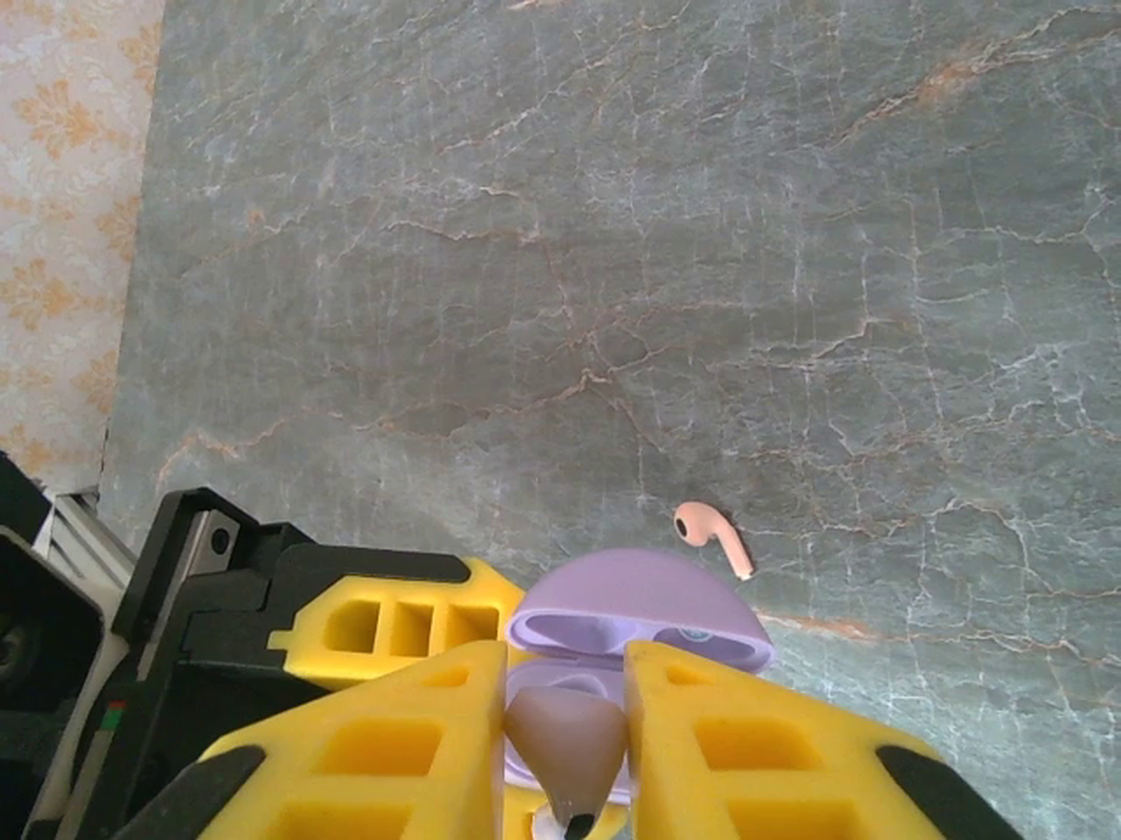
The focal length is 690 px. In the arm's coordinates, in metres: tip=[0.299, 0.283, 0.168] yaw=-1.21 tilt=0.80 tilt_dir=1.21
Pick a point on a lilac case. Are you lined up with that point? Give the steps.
Lilac case: at (608, 599)
Spot straight below the gripper: (570, 671)
Gap right in the picture ≈ -0.008 m (measured parallel to the ground, though from here the point appears right of the landing spot)
Gap up in the picture ≈ 0.005 m
Picture right, in the arm's axes = (cos(yaw), sin(yaw)) = (cos(-1.21), sin(-1.21)) = (0.353, -0.936)
Picture up, in the arm's axes = (-sin(yaw), cos(yaw)) = (0.936, 0.353)
Move = gap right × picture right + gap up × picture up = -0.008 × (0.353, -0.936) + 0.005 × (0.936, 0.353) = (0.002, 0.009) m
New position = tip + move = (0.299, 0.283) + (0.002, 0.009) = (0.301, 0.292) m
Length of the move = √(0.002² + 0.009²) = 0.009 m
Lined up (within 0.02 m)? 0.009 < 0.02, so yes
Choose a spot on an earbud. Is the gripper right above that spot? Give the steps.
Earbud: at (697, 520)
Spot straight below the gripper: (570, 671)
Gap right in the picture ≈ -0.050 m (measured parallel to the ground, though from here the point appears right of the landing spot)
Gap up in the picture ≈ 0.005 m
Picture right, in the arm's axes = (cos(yaw), sin(yaw)) = (cos(-1.21), sin(-1.21)) = (0.353, -0.936)
Picture up, in the arm's axes = (-sin(yaw), cos(yaw)) = (0.936, 0.353)
Move = gap right × picture right + gap up × picture up = -0.050 × (0.353, -0.936) + 0.005 × (0.936, 0.353) = (-0.013, 0.049) m
New position = tip + move = (0.299, 0.283) + (-0.013, 0.049) = (0.286, 0.332) m
Length of the move = √((-0.013)² + 0.049²) = 0.051 m
Lined up (within 0.02 m)? 0.051 ≥ 0.02, so no
